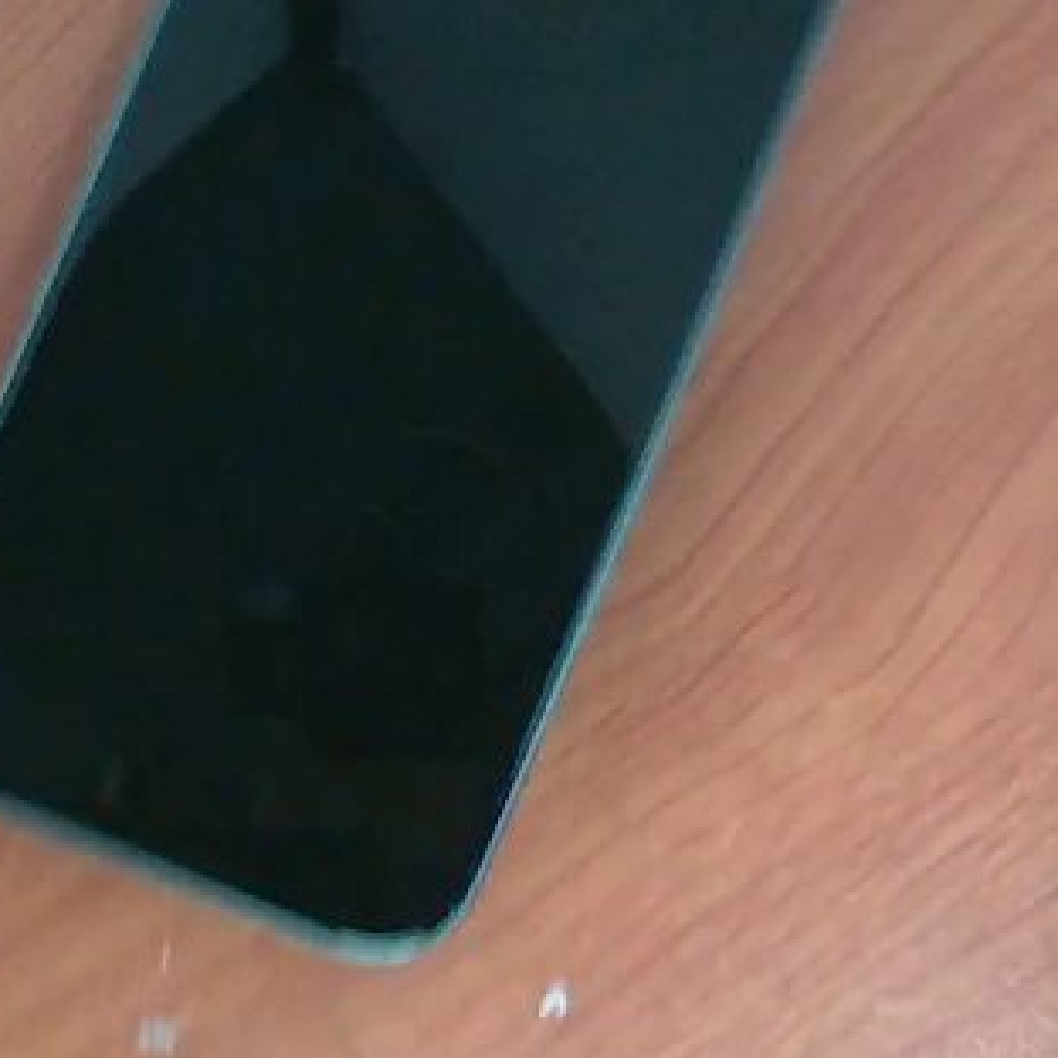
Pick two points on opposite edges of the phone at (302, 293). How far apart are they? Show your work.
Physical size ≈ 7.1 cm
Endpoints: (79, 203), (658, 437)
Size in the image = √((658 − 79)² + (437 − 203)²) = 624 px
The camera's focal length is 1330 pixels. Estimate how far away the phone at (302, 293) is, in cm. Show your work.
Depth = focal length × physical size ÷ size in the image = 1330 × 7.1 ÷ 624 = 15.1 cm
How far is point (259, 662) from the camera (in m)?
0.151
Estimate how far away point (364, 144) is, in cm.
15.0
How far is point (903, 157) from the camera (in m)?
0.158
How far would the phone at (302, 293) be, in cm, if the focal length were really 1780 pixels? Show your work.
Depth = focal length × physical size ÷ size in the image = 1780 × 7.1 ÷ 624 = 20.3 cm
